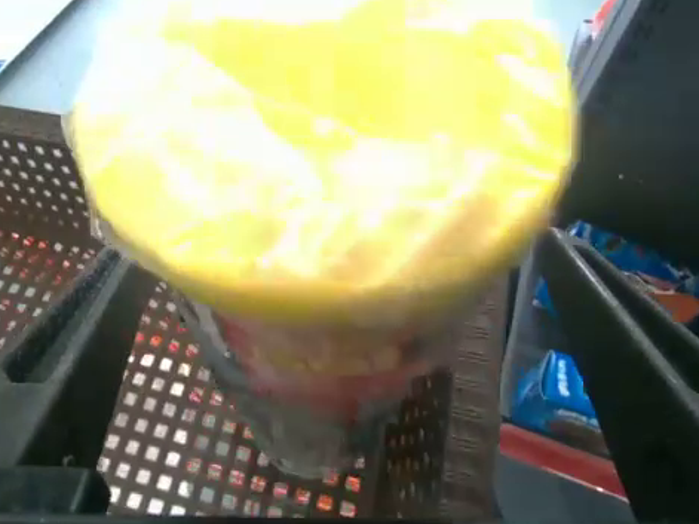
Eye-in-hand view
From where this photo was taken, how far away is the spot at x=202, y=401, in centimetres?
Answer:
Approximately 26.3 cm.
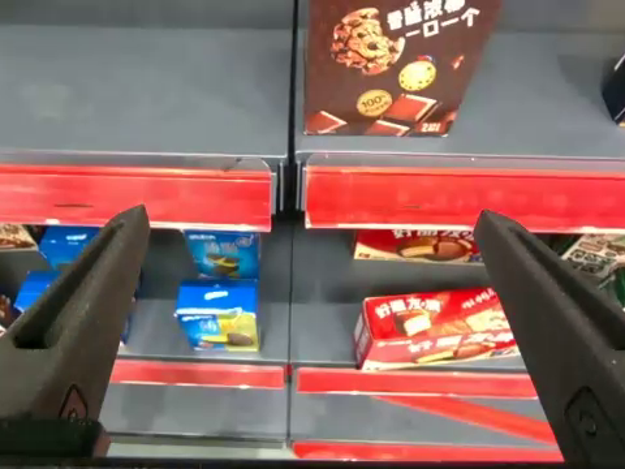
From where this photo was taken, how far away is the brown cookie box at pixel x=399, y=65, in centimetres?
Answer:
Approximately 23.0 cm.
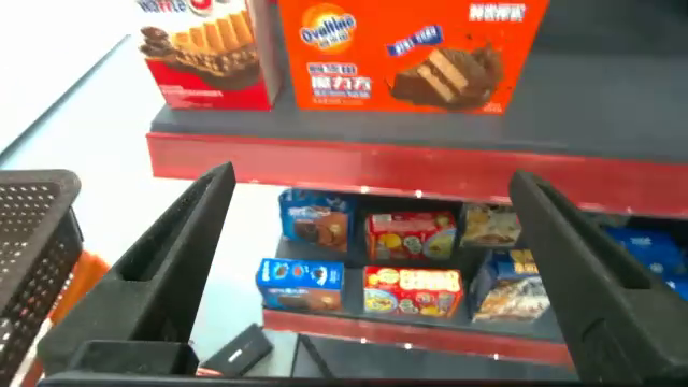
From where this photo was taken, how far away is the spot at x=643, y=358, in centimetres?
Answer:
Approximately 6.9 cm.
